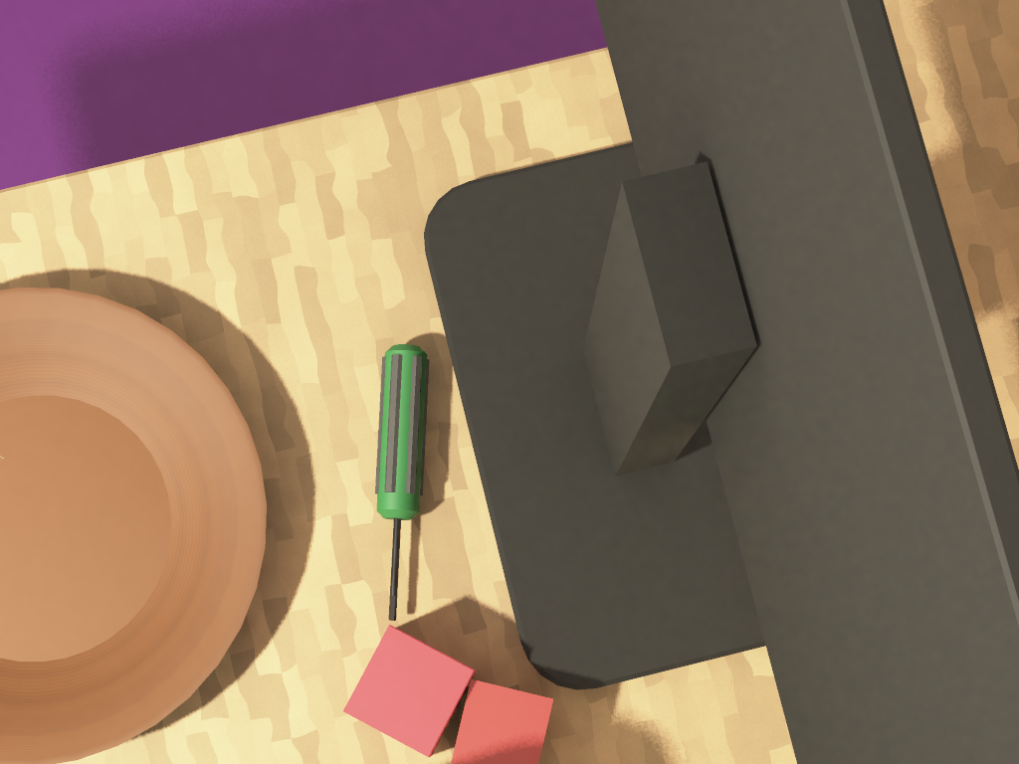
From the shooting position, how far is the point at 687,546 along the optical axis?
0.814 m

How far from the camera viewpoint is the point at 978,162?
2.792 feet

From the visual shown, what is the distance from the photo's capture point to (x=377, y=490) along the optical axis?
32.06 inches

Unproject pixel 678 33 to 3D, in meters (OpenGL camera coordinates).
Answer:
(0.048, 0.100, -0.567)

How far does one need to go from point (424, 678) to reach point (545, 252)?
0.187 meters

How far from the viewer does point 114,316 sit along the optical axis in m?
0.815

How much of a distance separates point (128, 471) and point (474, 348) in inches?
6.02

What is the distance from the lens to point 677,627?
2.653ft

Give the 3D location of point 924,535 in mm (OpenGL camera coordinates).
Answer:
(87, -32, -414)

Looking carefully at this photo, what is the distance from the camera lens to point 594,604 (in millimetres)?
810

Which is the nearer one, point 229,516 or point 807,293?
point 807,293

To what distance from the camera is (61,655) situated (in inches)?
31.96

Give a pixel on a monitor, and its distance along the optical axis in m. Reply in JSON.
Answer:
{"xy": [787, 372], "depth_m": 0.525}

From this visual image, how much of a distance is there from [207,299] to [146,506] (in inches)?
3.61

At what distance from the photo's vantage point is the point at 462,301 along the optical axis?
2.723 feet

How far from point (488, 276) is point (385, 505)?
10.7 cm

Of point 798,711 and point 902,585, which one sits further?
point 798,711

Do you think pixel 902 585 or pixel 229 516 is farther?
pixel 229 516
